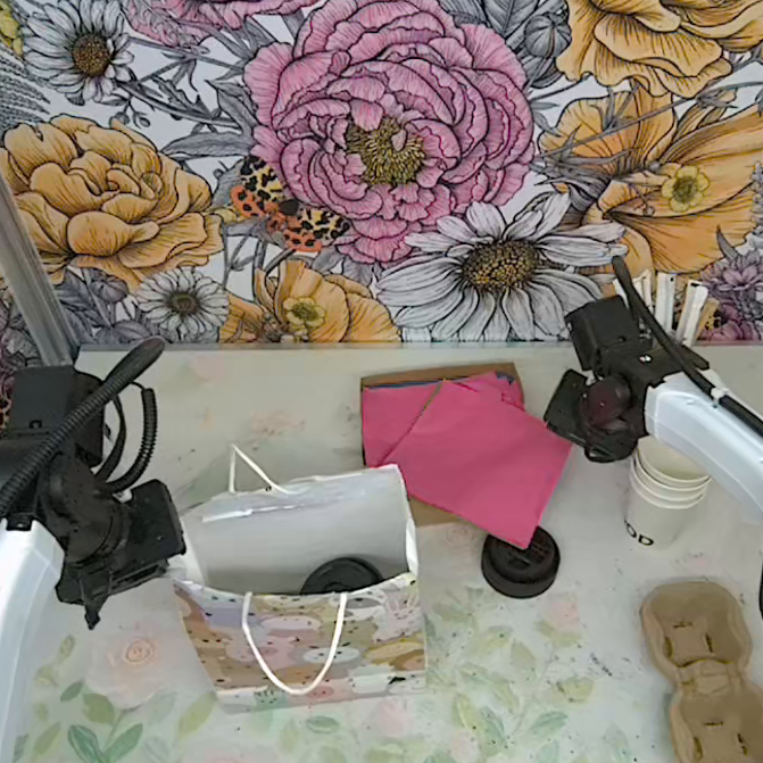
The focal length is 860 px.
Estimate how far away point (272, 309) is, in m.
1.229
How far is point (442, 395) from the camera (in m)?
1.113
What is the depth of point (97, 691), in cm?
90.8
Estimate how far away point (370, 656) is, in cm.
80.5
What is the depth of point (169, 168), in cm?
105.5
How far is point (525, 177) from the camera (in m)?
1.064
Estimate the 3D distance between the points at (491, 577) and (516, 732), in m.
0.175
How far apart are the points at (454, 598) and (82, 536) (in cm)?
49.1
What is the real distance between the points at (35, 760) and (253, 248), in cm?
65.6
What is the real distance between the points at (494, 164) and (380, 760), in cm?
69.2
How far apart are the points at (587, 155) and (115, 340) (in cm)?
72.3
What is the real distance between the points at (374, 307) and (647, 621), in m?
0.580
